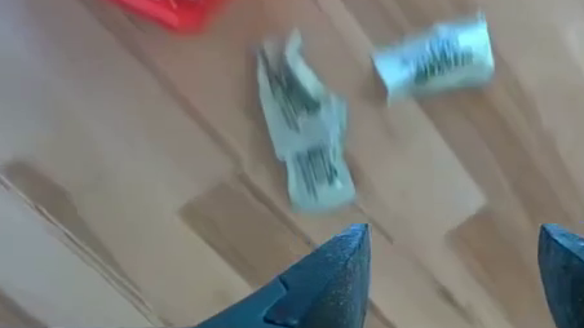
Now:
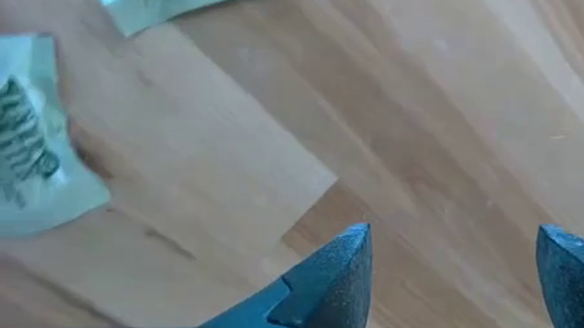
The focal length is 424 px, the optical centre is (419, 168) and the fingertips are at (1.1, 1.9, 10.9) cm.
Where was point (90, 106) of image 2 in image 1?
[358, 144]
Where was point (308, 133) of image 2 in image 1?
[476, 173]
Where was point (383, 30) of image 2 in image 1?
[533, 114]
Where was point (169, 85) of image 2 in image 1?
[405, 138]
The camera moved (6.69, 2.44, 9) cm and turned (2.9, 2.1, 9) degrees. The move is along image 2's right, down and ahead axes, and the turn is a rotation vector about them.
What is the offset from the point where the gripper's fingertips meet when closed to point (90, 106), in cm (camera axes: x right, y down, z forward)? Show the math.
Same point in image 1: (358, 144)
Lens distortion: small
With the camera's turn undone = (358, 144) rotated by (-2.9, -2.1, -9) degrees = (341, 176)
Disparity in x = 341 - 90 = 251 px
Pixels from centre = 341 - 419 = -78 px
Depth = (focal length * move right - pixels from centre * move ahead) / disparity = (424 * 6.69 - (-78) * 9) / 251 = (2836.56 - (-702)) / 251 = 3538.56 / 251 = 14.1 cm
Right of the camera ≈ -11.1 cm
Down from the camera ≈ -2.1 cm
Offset = (right, down, depth) - fingertips = (-11.1, -2.1, 14.1) - (1.1, 1.9, 10.9) = (-12.2, -4.0, 3.2) cm
Is that point where the fingertips would close? no
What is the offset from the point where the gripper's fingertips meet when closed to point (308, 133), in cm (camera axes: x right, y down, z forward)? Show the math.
Same point in image 1: (476, 173)
Lens distortion: small
With the camera's turn undone = (476, 173) rotated by (-2.9, -2.1, -9) degrees = (462, 187)
Disparity in x = 462 - 308 = 154 px
Pixels from centre = 462 - 419 = 43 px
Depth = (focal length * move right - pixels from centre * move ahead) / disparity = (424 * 6.69 - 43 * 9) / 154 = (2836.56 - 387) / 154 = 2449.56 / 154 = 15.9 cm
Right of the camera = (x - centre x) * depth / focal length = (308 - 419) * 15.9 / 424 = -4.2 cm
Down from the camera = (y - centre y) * depth / focal length = (133 - 168) * 15.9 / 424 = -1.3 cm
Offset = (right, down, depth) - fingertips = (-4.2, -1.3, 15.9) - (1.1, 1.9, 10.9) = (-5.3, -3.2, 5.0) cm
Is that point where the fingertips would close? no
